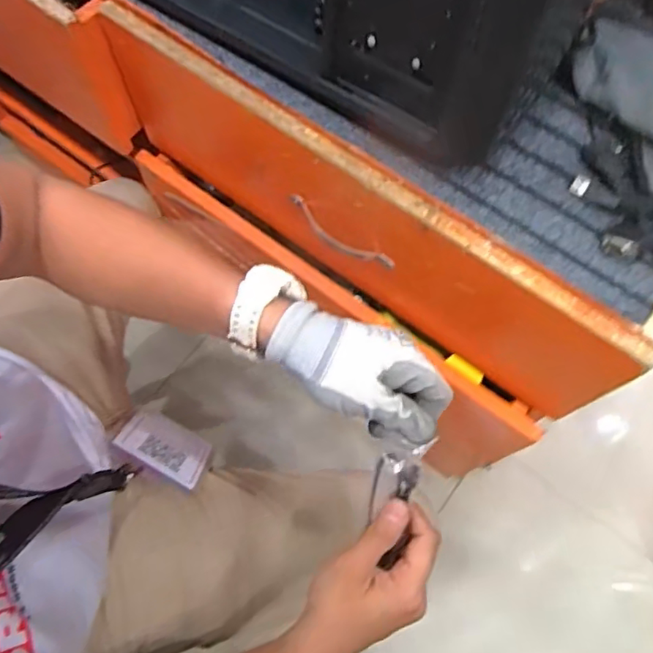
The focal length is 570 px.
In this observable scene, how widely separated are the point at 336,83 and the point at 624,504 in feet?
3.583

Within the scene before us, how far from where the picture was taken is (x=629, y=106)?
0.505m

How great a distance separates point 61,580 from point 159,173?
53.4 centimetres

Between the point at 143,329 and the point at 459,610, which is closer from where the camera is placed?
the point at 459,610

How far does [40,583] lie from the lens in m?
0.367

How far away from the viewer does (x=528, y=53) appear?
38.2cm

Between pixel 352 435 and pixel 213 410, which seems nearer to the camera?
pixel 352 435

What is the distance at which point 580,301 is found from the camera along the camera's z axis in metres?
0.467

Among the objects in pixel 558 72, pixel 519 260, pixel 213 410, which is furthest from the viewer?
pixel 213 410

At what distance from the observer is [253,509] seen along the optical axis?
1.924ft

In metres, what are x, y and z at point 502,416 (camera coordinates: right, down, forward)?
(0.197, 0.101, 0.644)

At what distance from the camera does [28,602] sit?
349 millimetres

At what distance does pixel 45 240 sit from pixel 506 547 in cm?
99.2

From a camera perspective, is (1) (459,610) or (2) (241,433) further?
(2) (241,433)

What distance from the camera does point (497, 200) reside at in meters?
0.495

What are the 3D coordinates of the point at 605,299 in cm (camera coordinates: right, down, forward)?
(22.7, -2.2, 46.7)

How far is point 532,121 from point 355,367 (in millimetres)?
300

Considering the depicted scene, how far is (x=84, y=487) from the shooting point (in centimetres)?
43.4

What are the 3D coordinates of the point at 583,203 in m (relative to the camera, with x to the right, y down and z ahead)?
(0.222, -0.107, 0.497)

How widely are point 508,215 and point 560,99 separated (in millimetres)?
147

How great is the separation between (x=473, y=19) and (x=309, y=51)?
0.613 ft

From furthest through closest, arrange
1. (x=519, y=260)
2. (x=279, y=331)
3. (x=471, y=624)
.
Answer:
(x=471, y=624)
(x=519, y=260)
(x=279, y=331)

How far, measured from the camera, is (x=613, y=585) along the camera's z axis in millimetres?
1083
